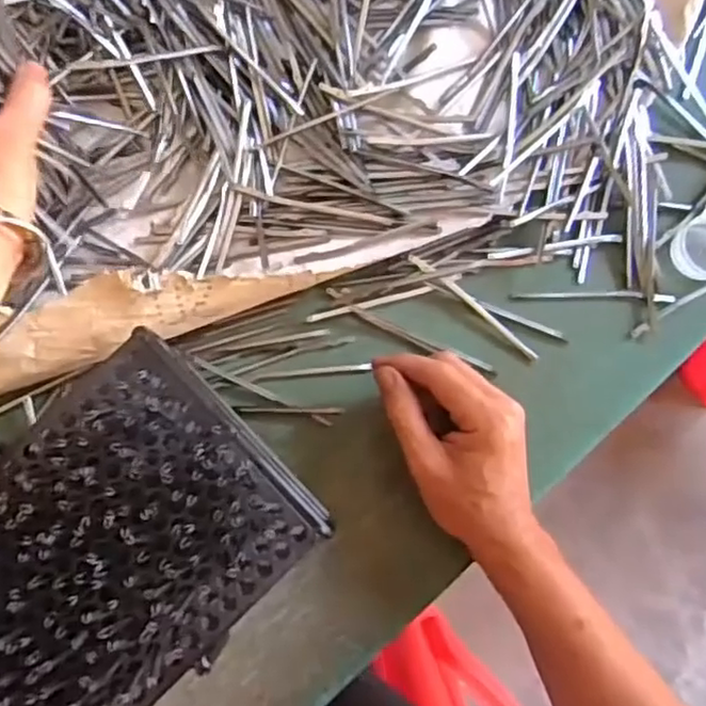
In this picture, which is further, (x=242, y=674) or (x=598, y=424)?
(x=598, y=424)

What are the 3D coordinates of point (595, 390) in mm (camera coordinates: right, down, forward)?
(160, 22, 475)

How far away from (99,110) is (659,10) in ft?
1.258

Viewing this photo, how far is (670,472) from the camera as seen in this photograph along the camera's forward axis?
1.058 meters

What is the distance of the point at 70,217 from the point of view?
0.453 m

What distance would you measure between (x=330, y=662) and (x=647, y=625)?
30.72 inches

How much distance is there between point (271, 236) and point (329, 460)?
149mm

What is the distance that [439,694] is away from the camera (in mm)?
791

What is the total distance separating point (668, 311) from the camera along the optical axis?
462 millimetres

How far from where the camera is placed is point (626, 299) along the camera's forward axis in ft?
1.530

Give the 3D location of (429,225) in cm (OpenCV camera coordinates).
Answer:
(4.9, -8.5, 45.3)

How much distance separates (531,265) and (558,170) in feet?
0.216

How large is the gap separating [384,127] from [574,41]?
0.146m

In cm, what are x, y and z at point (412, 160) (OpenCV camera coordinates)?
(3.9, -13.0, 46.4)

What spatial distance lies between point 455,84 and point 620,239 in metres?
0.150

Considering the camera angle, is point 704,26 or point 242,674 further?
point 704,26

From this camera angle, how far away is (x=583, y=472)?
1080 millimetres

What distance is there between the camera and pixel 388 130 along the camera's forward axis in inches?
18.32

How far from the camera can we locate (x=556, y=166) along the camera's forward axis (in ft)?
1.521

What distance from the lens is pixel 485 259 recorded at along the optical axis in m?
0.458
